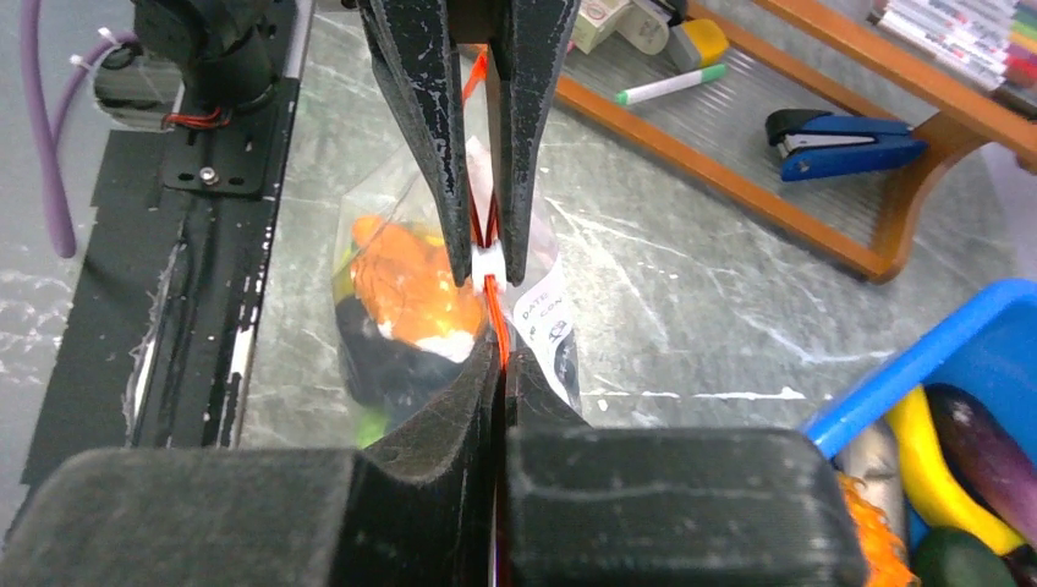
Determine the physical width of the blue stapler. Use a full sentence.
To fit around the blue stapler, the fingers should spread 0.053 meters.
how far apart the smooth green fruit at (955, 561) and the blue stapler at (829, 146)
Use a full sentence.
Going straight from the smooth green fruit at (955, 561) to the blue stapler at (829, 146) covers 0.341 meters.
